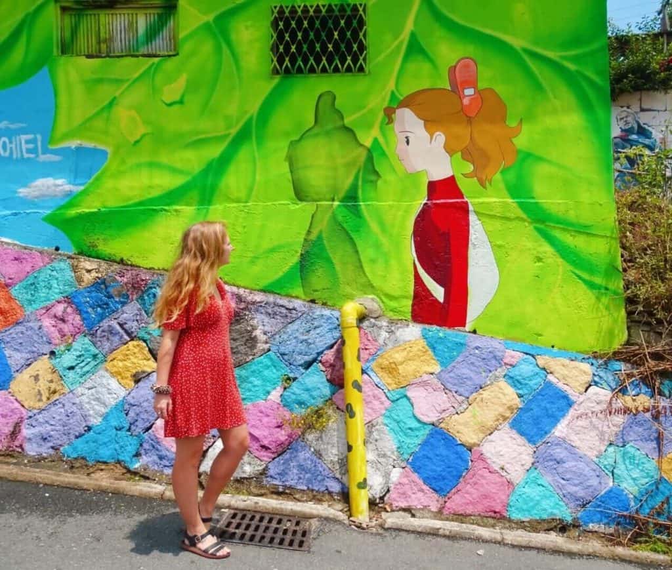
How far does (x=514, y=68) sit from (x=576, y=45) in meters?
0.46

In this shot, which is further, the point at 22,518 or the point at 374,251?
the point at 374,251

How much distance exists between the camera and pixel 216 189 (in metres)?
4.56

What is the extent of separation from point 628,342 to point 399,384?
1.62 meters

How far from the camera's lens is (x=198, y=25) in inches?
181

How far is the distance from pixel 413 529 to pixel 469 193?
2302mm

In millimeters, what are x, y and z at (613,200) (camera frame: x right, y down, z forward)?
(1976, -602, 4406)

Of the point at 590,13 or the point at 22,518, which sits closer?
the point at 22,518

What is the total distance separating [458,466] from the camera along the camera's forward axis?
13.1 feet

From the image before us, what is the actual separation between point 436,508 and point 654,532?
1.36 m

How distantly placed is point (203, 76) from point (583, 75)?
2.75 m

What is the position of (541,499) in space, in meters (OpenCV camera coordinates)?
(1.31, 1.37, 3.95)

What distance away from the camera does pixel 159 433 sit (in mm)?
4145

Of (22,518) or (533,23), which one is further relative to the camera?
(533,23)

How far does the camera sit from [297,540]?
3488mm

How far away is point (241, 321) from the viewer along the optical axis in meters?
4.28

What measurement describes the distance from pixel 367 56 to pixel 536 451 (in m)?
2.99

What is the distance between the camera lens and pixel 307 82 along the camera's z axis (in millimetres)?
4543

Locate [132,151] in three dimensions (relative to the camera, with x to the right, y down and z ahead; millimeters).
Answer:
(-1508, -994, 4602)

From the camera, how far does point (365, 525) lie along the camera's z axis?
3711 millimetres

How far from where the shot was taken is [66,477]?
399 centimetres
